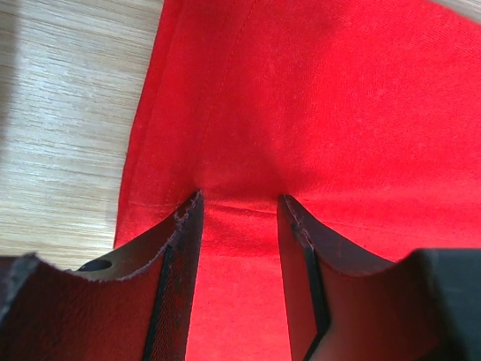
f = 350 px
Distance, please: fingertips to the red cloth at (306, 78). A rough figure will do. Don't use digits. six centimetres
